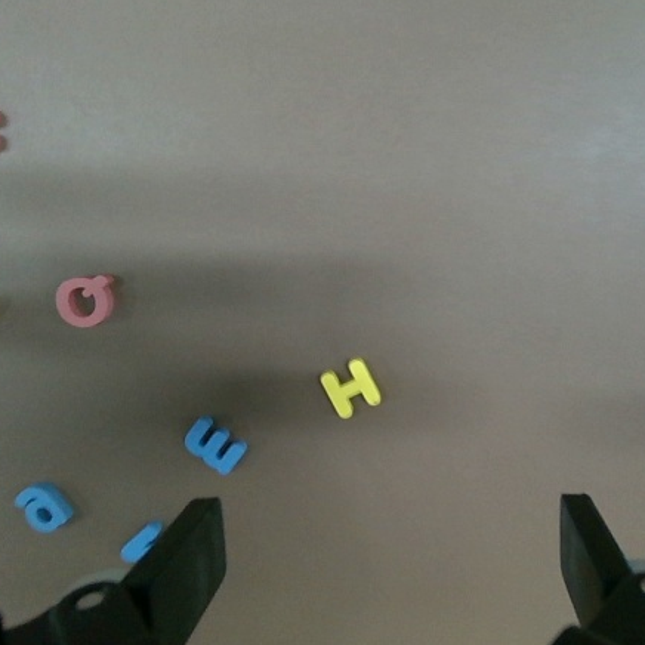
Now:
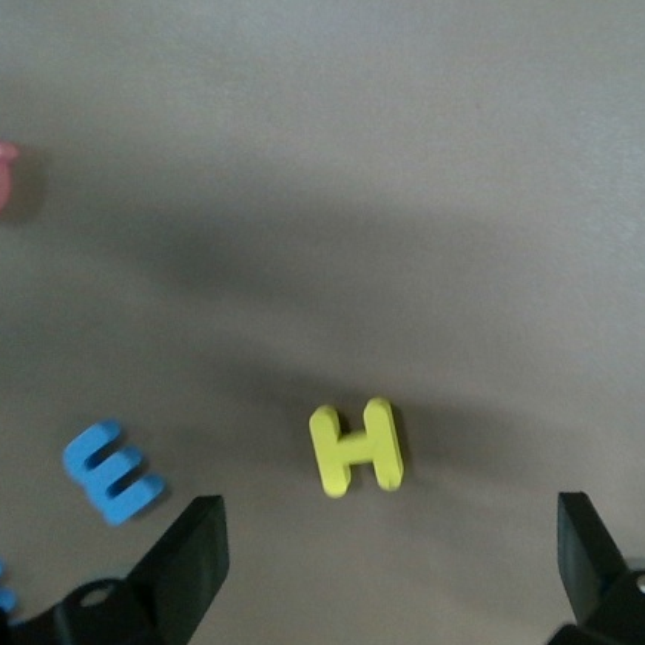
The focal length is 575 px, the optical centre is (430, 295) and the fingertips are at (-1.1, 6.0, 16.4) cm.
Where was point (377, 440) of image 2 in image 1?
[361, 380]
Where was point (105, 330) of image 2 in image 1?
[190, 364]
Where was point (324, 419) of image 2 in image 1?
[328, 376]
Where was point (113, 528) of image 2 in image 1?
[225, 477]
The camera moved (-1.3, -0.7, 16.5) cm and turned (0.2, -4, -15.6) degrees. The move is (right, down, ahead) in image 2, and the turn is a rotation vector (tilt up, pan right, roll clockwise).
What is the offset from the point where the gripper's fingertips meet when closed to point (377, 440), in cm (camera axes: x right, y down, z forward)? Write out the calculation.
In image 1: (361, 380)
Lens distortion: small
With the camera's turn undone = (361, 380) rotated by (-0.2, 4, 15.6) degrees = (381, 365)
Parallax in y = 365 - 440 = -75 px
Pixels from centre = 365 - 295 = 70 px
Depth = (focal length * move down - pixels from centre * move ahead) / parallax = (575 * (-0.7) - 70 * 16.5) / (-75) = (-402.5 - 1155) / (-75) = -1557.5 / (-75) = 20.8 cm
Right of the camera = (x - centre x) * depth / focal length = (377 - 430) * 20.8 / 575 = -1.9 cm
Down from the camera = (y - centre y) * depth / focal length = (440 - 295) * 20.8 / 575 = 5.2 cm
Offset = (right, down, depth) - fingertips = (-1.9, 5.2, 20.8) - (-1.1, 6.0, 16.4) = (-0.8, -0.8, 4.4) cm
Would the fingertips close on that exact spot? no
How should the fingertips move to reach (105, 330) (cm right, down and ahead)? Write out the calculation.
In image 1: (190, 364)
Lens distortion: small
With the camera's turn undone = (190, 364) rotated by (-0.2, 4, 15.6) degrees = (226, 304)
Parallax in x = 226 - 105 = 121 px
Pixels from centre = 226 - 430 = -204 px
Depth = (focal length * move right - pixels from centre * move ahead) / parallax = (575 * (-1.3) - (-204) * 16.5) / 121 = (-747.5 - (-3366)) / 121 = 2618.5 / 121 = 21.6 cm
Right of the camera = (x - centre x) * depth / focal length = (105 - 430) * 21.6 / 575 = -12.2 cm
Down from the camera = (y - centre y) * depth / focal length = (330 - 295) * 21.6 / 575 = 1.3 cm
Offset = (right, down, depth) - fingertips = (-12.2, 1.3, 21.6) - (-1.1, 6.0, 16.4) = (-11.1, -4.7, 5.2) cm
Would the fingertips close on that exact spot? no
